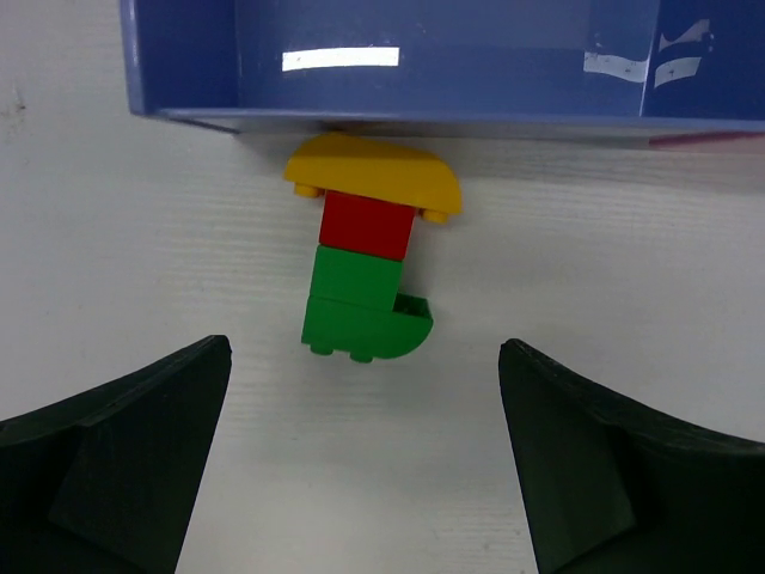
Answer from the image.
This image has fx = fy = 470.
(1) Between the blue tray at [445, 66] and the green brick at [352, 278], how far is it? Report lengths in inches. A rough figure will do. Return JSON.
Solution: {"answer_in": 3}
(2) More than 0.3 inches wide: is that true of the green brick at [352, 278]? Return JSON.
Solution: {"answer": true}
